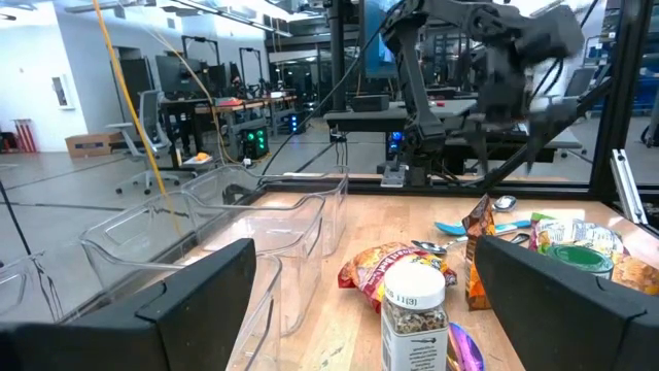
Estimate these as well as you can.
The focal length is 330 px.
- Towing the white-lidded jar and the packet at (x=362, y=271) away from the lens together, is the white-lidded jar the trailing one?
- Yes
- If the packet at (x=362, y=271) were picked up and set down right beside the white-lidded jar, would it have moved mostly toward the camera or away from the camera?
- Toward the camera
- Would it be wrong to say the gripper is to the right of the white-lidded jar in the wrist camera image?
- Yes
